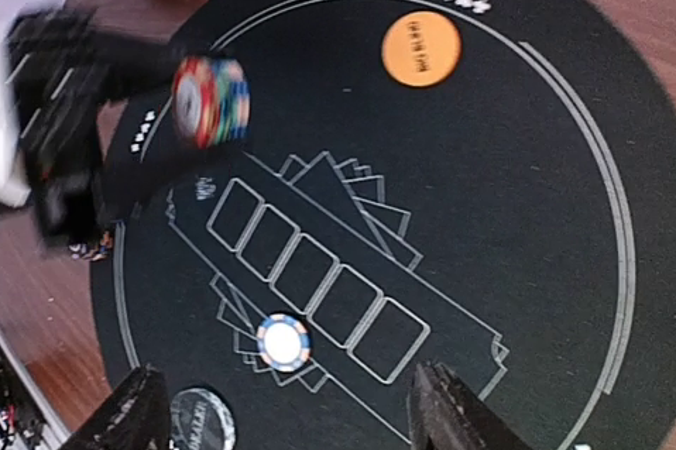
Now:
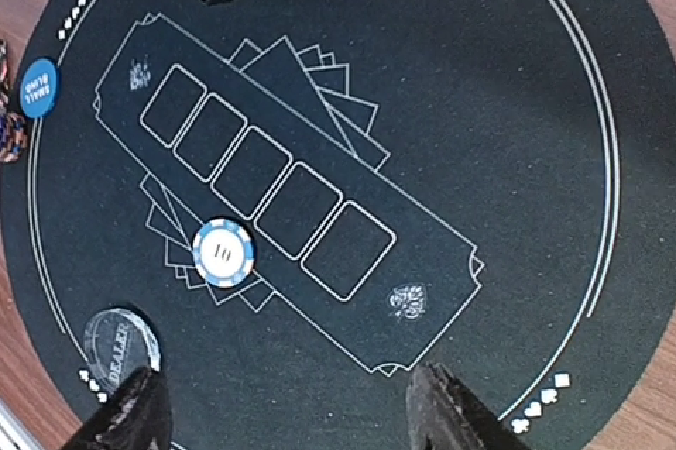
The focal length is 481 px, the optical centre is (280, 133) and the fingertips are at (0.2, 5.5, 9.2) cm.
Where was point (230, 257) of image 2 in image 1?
[290, 346]
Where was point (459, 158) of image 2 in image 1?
[482, 256]
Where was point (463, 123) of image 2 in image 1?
[485, 224]
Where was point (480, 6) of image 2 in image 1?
[496, 110]
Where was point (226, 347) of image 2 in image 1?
[288, 422]
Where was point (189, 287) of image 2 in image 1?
[256, 370]
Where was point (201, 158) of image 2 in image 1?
[261, 261]
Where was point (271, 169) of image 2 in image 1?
[321, 271]
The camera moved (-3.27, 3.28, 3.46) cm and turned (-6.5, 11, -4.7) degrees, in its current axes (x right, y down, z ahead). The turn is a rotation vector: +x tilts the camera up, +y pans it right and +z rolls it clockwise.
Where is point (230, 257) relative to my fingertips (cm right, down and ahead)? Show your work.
Same point in image 1: (290, 346)
Lens distortion: noticeable, but triangulation still works here
Corrected for the turn = (290, 346) rotated by (6.5, -11, 4.7) degrees = (183, 283)
Parallax in x = 183 - 230 = -47 px
Pixels from centre = 183 - 280 = -97 px
Depth = (focal length × move right - pixels from centre × move ahead) / parallax = (481 × (-3.27) - (-97) × 3.46) / (-47) = (-1572.87 - (-335.62)) / (-47) = -1237.25 / (-47) = 26.3 cm
Right of the camera ≈ -2.8 cm
Down from the camera ≈ 6.9 cm
From the fingertips = (right, down, depth) - fingertips = (-2.8, 6.9, 26.3) - (0.2, 5.5, 9.2) = (-3.0, 1.4, 17.1) cm
If I closed now, would that point be between the fingertips? no
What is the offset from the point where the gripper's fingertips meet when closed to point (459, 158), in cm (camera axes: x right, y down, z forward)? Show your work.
Same point in image 1: (482, 256)
Lens distortion: too large to triangulate
Depth by eye ≈ 23.0 cm
Right of the camera ≈ 9.0 cm
Down from the camera ≈ 1.2 cm
From the fingertips = (right, down, depth) - fingertips = (9.0, 1.2, 23.0) - (0.2, 5.5, 9.2) = (8.8, -4.3, 13.8) cm
If I closed now, would that point be between the fingertips? no
